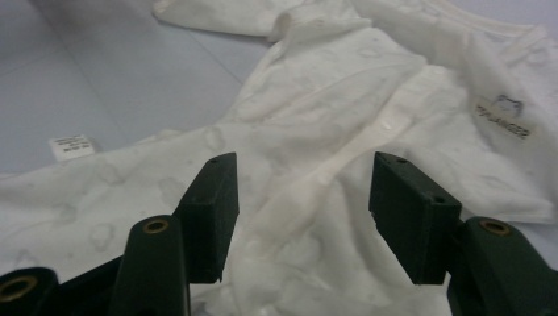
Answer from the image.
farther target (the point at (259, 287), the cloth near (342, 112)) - The cloth near (342, 112).
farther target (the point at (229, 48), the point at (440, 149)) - The point at (229, 48).
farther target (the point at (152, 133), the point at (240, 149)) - The point at (152, 133).
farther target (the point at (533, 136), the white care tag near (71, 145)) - The white care tag near (71, 145).
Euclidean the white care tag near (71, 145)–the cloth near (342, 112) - 188 millimetres.
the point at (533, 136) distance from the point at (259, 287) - 174 millimetres.
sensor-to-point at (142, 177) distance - 176 millimetres.
